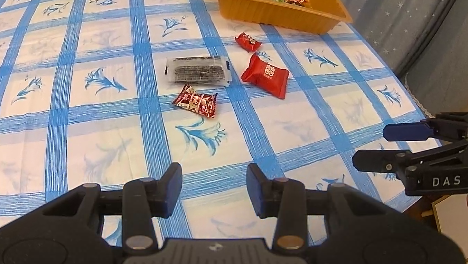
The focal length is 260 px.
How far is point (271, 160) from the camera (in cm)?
29.1
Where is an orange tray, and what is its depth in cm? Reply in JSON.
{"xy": [250, 13], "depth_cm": 44.1}
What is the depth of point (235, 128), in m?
0.314
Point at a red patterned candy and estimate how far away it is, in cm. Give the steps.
Location: (196, 101)
Edges: (178, 95), (216, 106)
Size in the image = √((216 - 178)² + (106 - 95)²) = 40 px
Real size ≈ 5.0 cm
Depth = focal length · real size / size in the image = 260 · 5.0 / 40 = 32.5 cm
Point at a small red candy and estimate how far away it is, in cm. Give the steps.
Location: (248, 41)
Edges: (236, 36), (258, 49)
Size in the image = √((258 - 236)² + (49 - 36)²) = 26 px
Real size ≈ 4.2 cm
Depth = focal length · real size / size in the image = 260 · 4.2 / 26 = 42.0 cm
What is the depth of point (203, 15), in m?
0.461
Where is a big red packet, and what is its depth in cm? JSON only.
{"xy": [265, 75], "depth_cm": 34.4}
